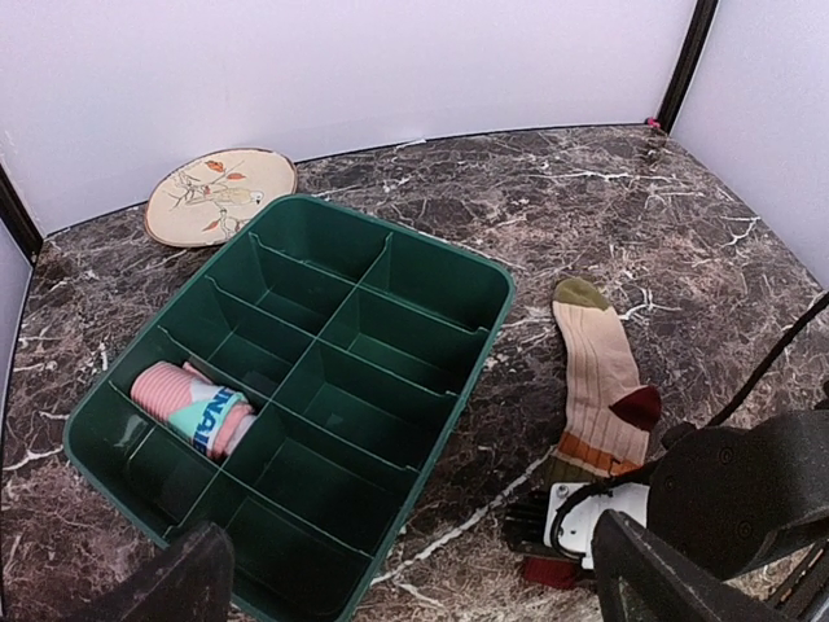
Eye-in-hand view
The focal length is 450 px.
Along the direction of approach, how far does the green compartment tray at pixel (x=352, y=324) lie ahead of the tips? Approx. 0.285 m.
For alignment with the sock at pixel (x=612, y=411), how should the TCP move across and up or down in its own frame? 0.184 m right; 0.142 m down.
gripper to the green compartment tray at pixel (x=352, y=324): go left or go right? Left.
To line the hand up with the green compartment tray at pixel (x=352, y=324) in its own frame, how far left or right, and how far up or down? 0.048 m left; 0.079 m down.
